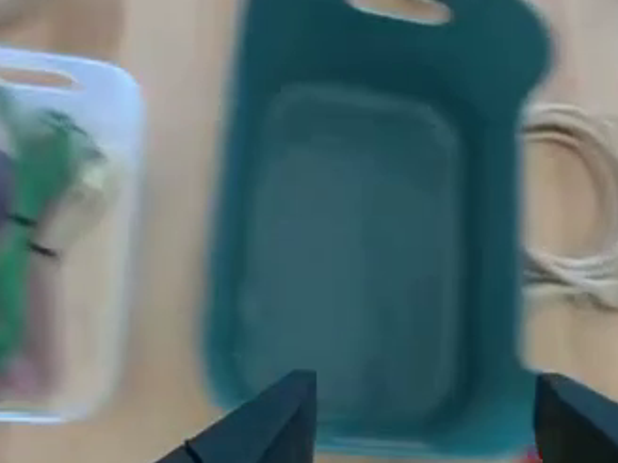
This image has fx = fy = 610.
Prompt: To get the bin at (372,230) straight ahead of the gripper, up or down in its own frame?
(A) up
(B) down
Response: (B)

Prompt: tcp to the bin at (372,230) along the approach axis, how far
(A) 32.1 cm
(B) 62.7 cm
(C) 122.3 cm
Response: (A)

